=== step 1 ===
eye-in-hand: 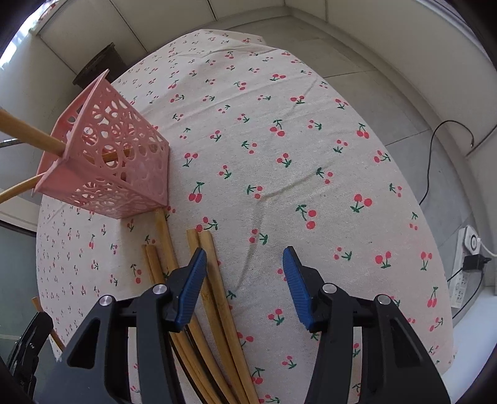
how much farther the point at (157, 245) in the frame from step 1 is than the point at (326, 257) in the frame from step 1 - 3.1 cm
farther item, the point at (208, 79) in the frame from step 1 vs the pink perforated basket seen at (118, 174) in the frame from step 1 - the point at (208, 79) in the frame from step 1
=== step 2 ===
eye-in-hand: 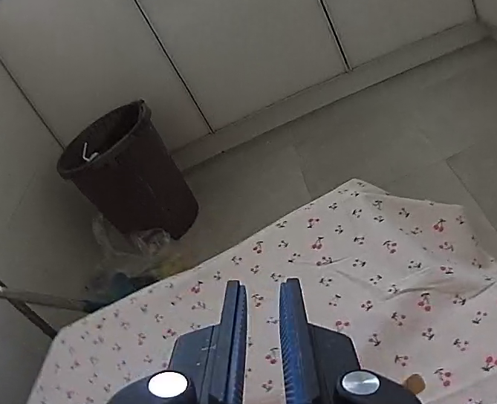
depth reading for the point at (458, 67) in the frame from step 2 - 110.7 cm
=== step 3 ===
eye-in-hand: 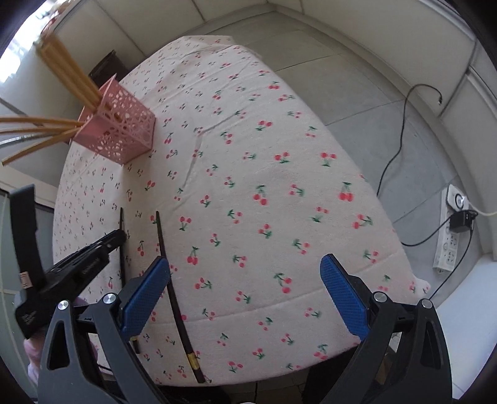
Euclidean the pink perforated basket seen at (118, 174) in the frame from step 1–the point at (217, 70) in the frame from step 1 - 18.1 cm
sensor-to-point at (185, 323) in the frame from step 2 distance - 50.5 cm
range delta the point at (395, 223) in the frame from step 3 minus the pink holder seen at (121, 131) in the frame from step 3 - 15.9 cm
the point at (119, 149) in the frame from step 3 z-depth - 21.2 cm
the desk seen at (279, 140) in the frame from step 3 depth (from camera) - 18.0 cm
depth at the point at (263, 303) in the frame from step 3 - 14.6 cm
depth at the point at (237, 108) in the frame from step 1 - 16.9 cm
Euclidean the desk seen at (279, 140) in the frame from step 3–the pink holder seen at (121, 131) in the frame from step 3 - 18.3 cm
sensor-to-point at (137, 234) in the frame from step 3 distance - 20.5 cm
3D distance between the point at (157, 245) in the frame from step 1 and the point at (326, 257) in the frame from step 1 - 13.2 cm
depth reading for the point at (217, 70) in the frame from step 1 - 19.5 cm
